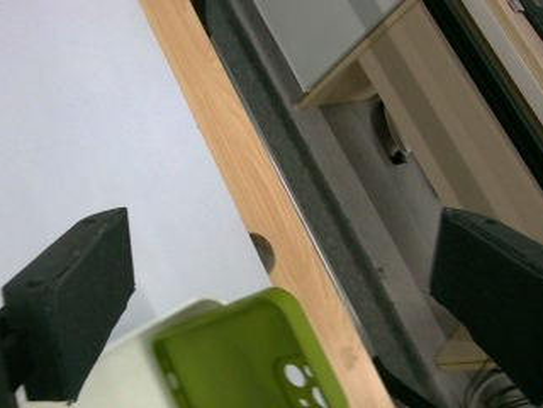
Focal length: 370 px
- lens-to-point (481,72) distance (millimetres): 829
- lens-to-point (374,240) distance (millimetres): 1544
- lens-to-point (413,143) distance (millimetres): 1332
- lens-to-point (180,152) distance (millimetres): 363
